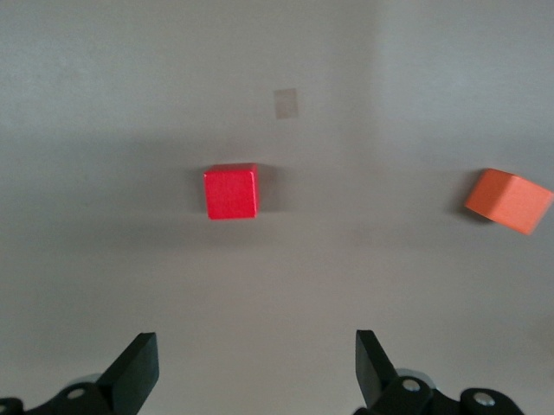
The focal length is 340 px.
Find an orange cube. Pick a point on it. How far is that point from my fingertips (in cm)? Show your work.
Where the fingertips would meet: at (258, 337), depth ≈ 16.4 cm
Orange cube: at (510, 200), depth ≈ 33.5 cm
Ahead = object depth − fingertip depth = 33.5 − 16.4 = 17.1 cm
Right of the fingertips ≈ 24.3 cm
Down from the fingertips ≈ -7.4 cm
Straight-line distance = √(ahead² + right² + down²) = √(17.1² + 24.3² + (-7.4)²) = 30.6 cm
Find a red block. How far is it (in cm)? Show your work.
Pixel: (231, 193)
Edges: (204, 193), (258, 190)
Size in pixels = √((258 − 204)² + (193 − 190)²) = 54 px
Physical size ≈ 5.4 cm
Distance = focal length × physical size / size in pixels = 340 × 5.4 / 54 = 34.0 cm
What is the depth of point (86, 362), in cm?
44.2
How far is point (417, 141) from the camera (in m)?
0.364
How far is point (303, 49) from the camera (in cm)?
33.7
